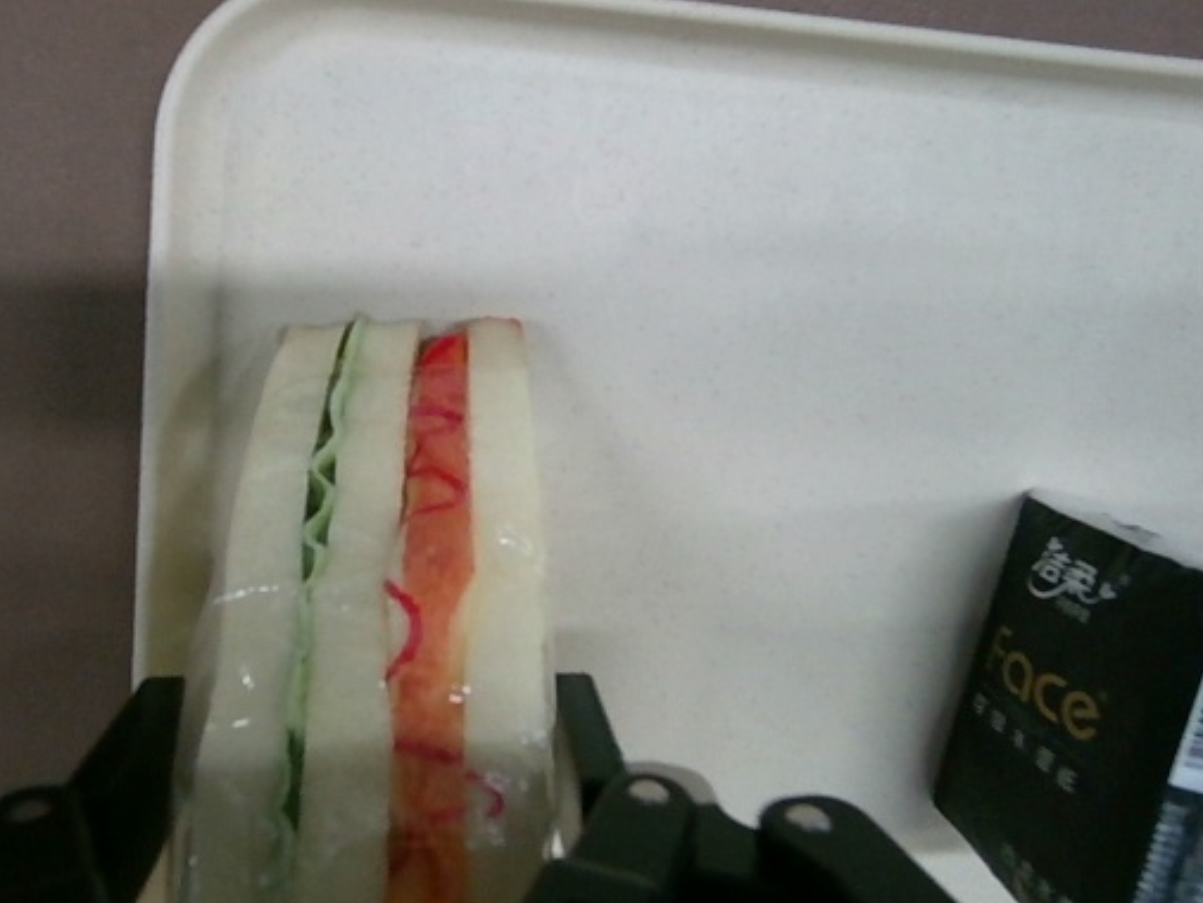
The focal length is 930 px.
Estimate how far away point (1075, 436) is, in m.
0.199
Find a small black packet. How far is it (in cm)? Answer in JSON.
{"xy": [1109, 723], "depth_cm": 16.3}
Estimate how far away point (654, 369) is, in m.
0.191
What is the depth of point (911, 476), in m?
0.197
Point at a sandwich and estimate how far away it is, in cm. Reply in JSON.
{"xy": [372, 602], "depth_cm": 12.9}
